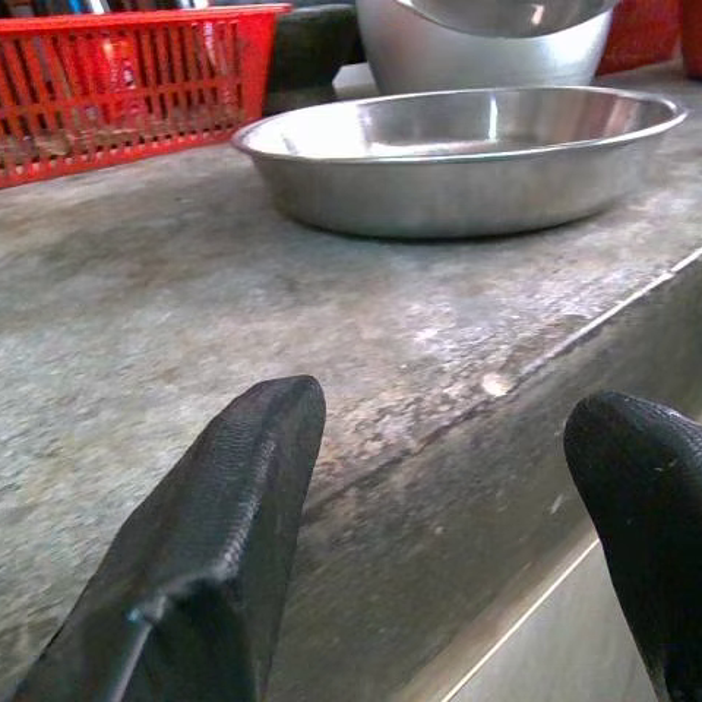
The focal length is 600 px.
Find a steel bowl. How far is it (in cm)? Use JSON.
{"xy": [516, 160], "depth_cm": 18.9}
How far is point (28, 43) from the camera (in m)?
0.318
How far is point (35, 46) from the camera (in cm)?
32.2
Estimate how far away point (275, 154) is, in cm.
21.2
